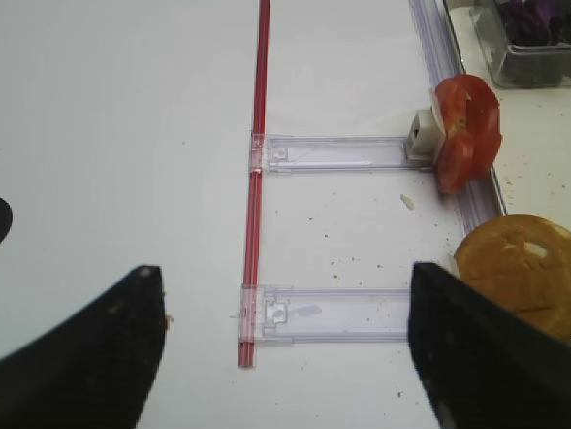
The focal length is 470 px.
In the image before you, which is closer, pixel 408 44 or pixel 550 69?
pixel 550 69

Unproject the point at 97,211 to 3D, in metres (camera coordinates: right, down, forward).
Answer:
(-0.152, -0.003, 0.385)

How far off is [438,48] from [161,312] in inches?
17.11

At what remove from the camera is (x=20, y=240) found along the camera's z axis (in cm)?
37.4

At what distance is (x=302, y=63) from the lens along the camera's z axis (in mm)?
462

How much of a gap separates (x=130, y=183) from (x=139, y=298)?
1.035 ft

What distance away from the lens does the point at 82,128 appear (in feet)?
1.409

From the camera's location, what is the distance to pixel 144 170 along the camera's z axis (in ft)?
1.324

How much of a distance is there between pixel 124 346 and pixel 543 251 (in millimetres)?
262

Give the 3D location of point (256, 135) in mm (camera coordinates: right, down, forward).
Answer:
(-26, -70, 418)

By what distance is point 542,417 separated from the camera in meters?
0.068

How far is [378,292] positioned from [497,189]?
0.121m

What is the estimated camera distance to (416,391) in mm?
311

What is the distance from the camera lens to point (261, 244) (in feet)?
1.198

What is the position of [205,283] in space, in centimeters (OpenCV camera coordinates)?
(-5.9, 5.0, 35.1)

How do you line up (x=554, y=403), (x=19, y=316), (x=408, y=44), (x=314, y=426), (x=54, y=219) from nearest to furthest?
(x=554, y=403)
(x=314, y=426)
(x=19, y=316)
(x=54, y=219)
(x=408, y=44)

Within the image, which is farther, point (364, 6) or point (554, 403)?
point (364, 6)

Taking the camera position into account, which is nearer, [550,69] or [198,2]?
[550,69]

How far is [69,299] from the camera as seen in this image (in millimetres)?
348

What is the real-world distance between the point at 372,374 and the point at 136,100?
0.316 metres

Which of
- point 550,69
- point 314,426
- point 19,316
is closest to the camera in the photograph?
point 314,426

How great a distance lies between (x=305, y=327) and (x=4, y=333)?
209 millimetres

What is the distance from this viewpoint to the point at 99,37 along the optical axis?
491 millimetres
